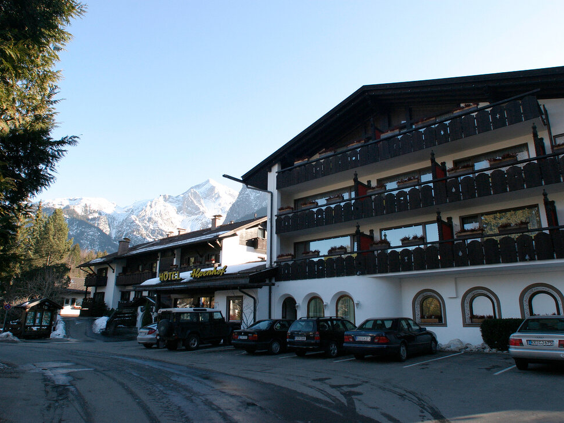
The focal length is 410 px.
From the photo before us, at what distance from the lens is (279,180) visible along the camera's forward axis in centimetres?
2609

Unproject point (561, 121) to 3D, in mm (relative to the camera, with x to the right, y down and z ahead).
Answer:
(11901, -3836, 17458)

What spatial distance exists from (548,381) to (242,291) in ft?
55.9

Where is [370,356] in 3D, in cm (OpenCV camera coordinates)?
(344, 560, 1586)

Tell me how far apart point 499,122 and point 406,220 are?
6278 mm

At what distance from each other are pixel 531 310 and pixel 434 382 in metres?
9.37

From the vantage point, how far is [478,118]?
722 inches

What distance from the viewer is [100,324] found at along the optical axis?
3379 cm

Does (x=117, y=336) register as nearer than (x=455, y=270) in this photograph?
No

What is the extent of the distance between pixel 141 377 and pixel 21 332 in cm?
2237

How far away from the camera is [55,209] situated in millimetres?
60747

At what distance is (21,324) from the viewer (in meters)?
28.3

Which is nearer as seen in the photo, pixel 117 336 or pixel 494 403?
pixel 494 403

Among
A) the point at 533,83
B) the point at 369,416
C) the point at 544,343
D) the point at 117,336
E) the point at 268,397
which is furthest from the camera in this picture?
the point at 117,336

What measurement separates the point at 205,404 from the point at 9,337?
25859 mm

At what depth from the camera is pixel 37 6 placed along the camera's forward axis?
13.3 metres

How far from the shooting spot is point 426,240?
20.2m

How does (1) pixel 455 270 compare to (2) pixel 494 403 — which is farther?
(1) pixel 455 270

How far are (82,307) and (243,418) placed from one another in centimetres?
4702

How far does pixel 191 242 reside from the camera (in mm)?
35194

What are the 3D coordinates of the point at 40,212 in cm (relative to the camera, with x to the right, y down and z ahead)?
(-844, 4, 1435)

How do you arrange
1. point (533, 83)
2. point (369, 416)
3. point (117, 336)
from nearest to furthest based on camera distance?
1. point (369, 416)
2. point (533, 83)
3. point (117, 336)

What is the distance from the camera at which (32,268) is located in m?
47.4
